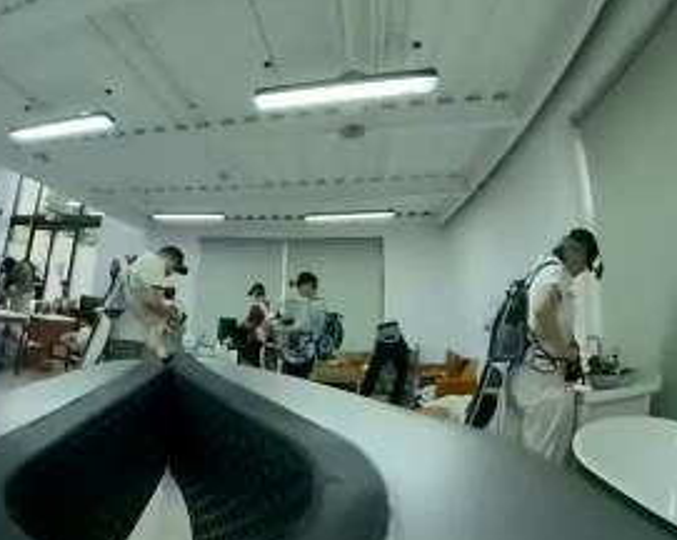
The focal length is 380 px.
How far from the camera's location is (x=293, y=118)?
324.6 centimetres

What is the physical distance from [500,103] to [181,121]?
2890mm

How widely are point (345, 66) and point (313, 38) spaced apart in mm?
297

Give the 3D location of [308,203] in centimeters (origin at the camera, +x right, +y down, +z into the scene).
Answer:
(-35.4, -82.6, 487.0)

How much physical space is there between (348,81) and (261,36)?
2.113 ft

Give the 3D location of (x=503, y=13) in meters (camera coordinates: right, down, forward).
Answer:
(1.179, -1.487, 2.177)

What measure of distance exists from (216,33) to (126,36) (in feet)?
2.07

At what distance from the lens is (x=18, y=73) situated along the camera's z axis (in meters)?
1.97

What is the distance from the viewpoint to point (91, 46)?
6.200 feet

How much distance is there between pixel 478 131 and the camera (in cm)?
377.3

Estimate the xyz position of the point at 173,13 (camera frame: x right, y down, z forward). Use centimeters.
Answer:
(-88.9, -154.9, 178.7)

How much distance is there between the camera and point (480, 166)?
438.9cm

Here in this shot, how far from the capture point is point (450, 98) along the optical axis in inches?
126.17

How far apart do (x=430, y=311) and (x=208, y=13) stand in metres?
4.54

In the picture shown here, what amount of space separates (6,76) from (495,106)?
4246 millimetres

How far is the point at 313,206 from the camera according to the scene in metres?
4.88

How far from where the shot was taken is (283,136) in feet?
10.79

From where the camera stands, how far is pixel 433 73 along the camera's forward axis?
7.413ft
